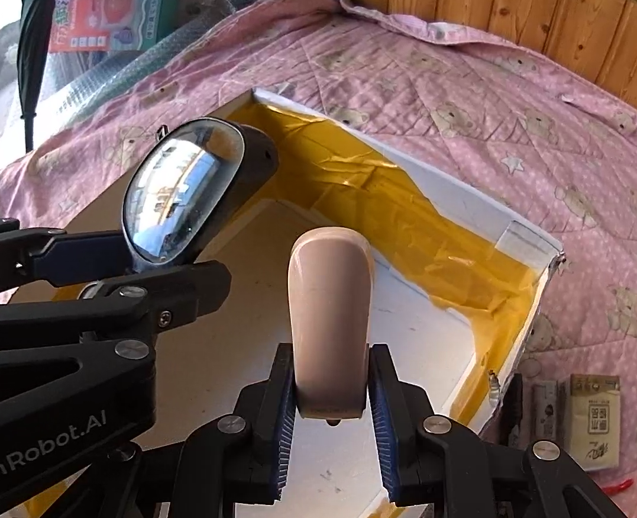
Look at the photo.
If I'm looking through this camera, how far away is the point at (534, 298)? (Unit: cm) 14.5 centimeters
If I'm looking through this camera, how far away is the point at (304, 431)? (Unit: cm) 22.5 centimeters
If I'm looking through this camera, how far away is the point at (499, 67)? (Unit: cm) 43.9 centimeters
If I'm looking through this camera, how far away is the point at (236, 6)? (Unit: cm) 50.5 centimeters
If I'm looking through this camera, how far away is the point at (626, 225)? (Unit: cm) 30.3 centimeters
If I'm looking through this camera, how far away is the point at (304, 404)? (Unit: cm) 10.1 centimeters
